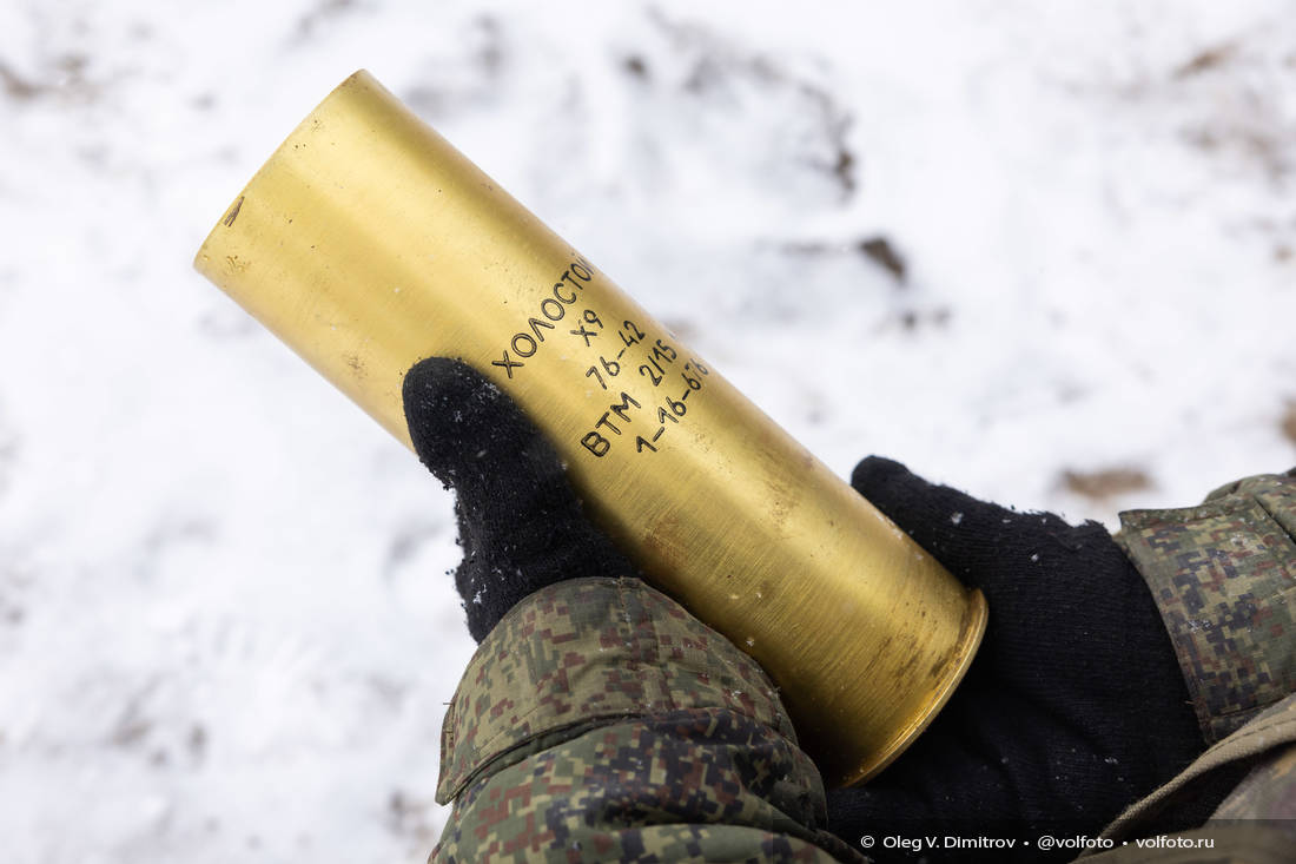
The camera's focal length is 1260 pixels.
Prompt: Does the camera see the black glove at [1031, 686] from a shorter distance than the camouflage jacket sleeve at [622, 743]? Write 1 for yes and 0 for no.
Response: 0

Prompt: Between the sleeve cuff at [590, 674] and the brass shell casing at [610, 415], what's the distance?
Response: About 8.8 centimeters.

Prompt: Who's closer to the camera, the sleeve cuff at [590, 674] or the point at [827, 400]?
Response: The sleeve cuff at [590, 674].

